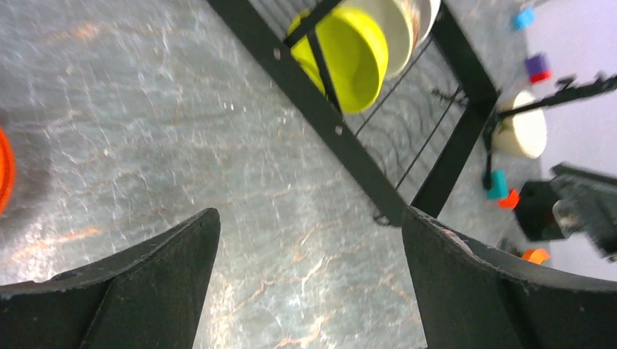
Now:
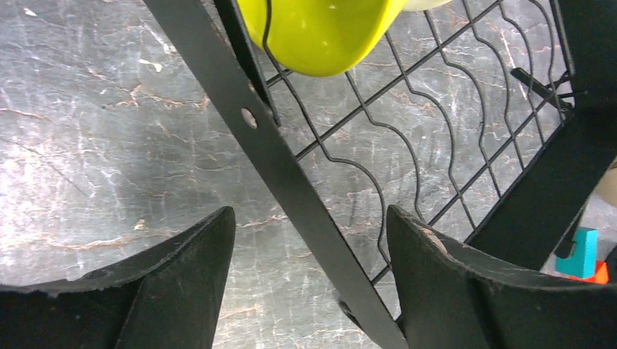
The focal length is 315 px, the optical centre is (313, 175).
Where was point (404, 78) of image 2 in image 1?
[377, 107]
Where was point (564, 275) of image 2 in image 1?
[493, 201]
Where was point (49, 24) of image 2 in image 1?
[249, 114]
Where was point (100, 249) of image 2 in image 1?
[277, 198]
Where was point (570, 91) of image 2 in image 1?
[462, 96]
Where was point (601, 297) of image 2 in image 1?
on the gripper
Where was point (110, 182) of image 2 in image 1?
[276, 170]
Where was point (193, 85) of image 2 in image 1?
[296, 127]
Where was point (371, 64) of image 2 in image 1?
hidden
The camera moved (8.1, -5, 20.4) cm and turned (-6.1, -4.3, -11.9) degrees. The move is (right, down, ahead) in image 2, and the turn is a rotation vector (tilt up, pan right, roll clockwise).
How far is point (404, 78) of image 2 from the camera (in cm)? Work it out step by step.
Match in image 1: (377, 107)
Lens distortion: small
With the camera's turn undone = (377, 107) rotated by (6.1, 4.3, 11.9) degrees = (421, 87)
Shift in x = 421 - 404 = 17 px
Pixels from centre = 421 - 313 = 108 px
Depth = (focal length * move right - pixels from centre * move ahead) / shift = (315 * 8.1 - 108 * 20.4) / 17 = (2551.5 - 2203.2) / 17 = 348.3 / 17 = 20.5 cm
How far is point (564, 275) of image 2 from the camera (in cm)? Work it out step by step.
Match in image 1: (493, 201)
Lens distortion: small
With the camera's turn undone = (493, 201) rotated by (6.1, 4.3, 11.9) degrees = (517, 208)
Shift in y = 208 - 275 = -67 px
Pixels from centre = 208 - 175 = 33 px
Depth = (focal length * move down - pixels from centre * move ahead) / shift = (315 * (-5) - 33 * 20.4) / (-67) = (-1575 - 673.2) / (-67) = -2248.2 / (-67) = 33.6 cm
